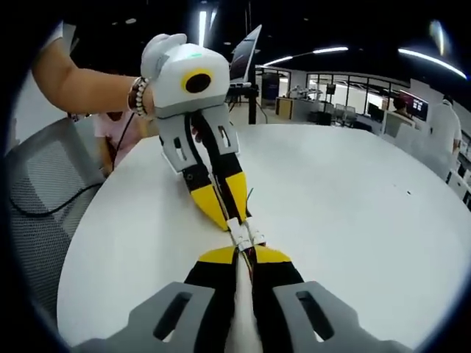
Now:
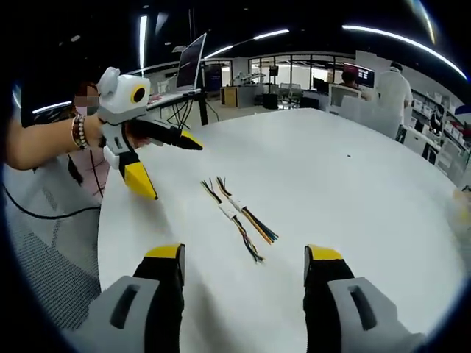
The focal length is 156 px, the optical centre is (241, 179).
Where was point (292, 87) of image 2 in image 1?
[347, 109]
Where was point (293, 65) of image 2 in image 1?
[350, 87]
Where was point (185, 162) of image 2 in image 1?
hidden
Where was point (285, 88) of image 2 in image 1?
[339, 109]
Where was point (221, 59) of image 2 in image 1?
[280, 69]
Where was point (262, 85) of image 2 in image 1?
[318, 102]
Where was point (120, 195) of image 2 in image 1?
[126, 176]
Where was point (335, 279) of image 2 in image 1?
on the gripper
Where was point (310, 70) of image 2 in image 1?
[366, 94]
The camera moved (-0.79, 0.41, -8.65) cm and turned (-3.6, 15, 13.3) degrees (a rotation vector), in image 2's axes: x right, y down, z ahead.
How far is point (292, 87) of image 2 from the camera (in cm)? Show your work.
Same point in image 1: (347, 109)
Lens distortion: too large to triangulate
Depth ≈ 454.9 cm
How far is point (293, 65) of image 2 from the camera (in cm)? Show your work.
Same point in image 1: (350, 87)
Lens distortion: too large to triangulate
Depth ≈ 443.3 cm
